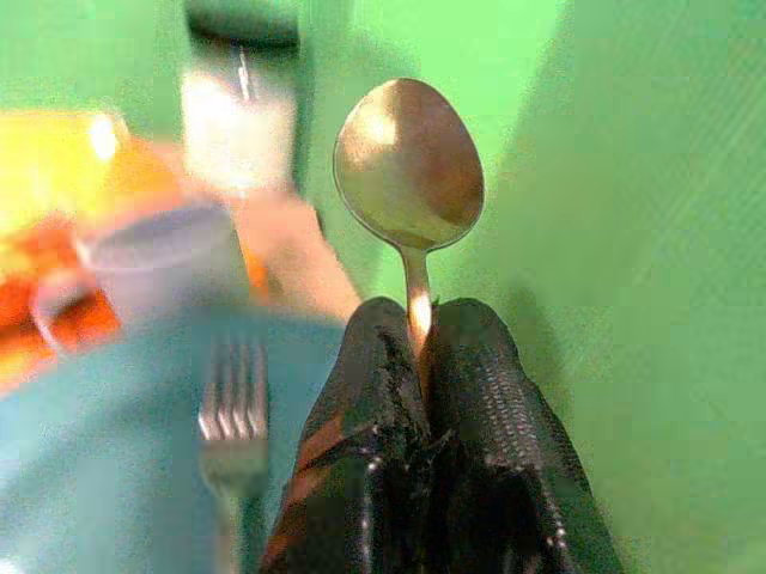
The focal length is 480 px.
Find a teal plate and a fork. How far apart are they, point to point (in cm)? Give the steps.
Teal plate: at (104, 495), depth ≈ 16.7 cm
Fork: at (232, 417), depth ≈ 18.6 cm
Offset in the image plane ≈ 4.5 cm
Depth offset = 18.6 - 16.7 = 1.9 cm
Straight-line distance = √(offset in the image plane² + depth offset²) = √(4.5² + 1.9²) = 4.9 cm
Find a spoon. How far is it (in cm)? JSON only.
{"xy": [405, 162], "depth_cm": 11.7}
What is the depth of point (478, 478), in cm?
6.0
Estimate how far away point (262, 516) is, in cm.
16.9
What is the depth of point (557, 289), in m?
0.160
